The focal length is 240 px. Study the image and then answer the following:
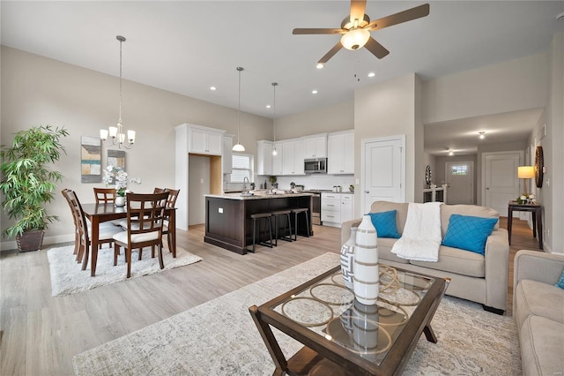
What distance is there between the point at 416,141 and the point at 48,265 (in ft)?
20.8

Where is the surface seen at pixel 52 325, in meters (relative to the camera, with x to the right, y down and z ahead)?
(-1.85, 1.11, 1.95)

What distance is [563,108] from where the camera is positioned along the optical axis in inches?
137

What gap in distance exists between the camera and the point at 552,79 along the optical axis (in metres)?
3.60

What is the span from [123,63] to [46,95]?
4.72 ft

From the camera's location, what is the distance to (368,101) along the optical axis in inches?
213

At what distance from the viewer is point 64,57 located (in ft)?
14.1

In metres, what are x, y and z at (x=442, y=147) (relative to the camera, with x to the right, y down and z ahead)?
(6.32, -1.58, 9.49)

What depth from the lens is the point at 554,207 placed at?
3555 mm

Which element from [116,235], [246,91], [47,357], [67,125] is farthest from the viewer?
[246,91]

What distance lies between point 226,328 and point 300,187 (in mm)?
6028

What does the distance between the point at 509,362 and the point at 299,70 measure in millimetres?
4810

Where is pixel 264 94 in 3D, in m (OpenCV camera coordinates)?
(-0.43, -2.35, 6.10)

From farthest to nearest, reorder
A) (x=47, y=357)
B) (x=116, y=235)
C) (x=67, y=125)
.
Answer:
(x=67, y=125), (x=116, y=235), (x=47, y=357)

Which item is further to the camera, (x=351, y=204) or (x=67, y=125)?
(x=351, y=204)

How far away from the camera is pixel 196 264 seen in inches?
133

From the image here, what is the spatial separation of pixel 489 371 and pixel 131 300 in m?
2.89

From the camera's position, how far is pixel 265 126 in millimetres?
8273

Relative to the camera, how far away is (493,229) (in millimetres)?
2490

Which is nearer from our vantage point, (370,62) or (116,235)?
(116,235)

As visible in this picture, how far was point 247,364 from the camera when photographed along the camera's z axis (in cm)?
154

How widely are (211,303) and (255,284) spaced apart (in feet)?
1.83
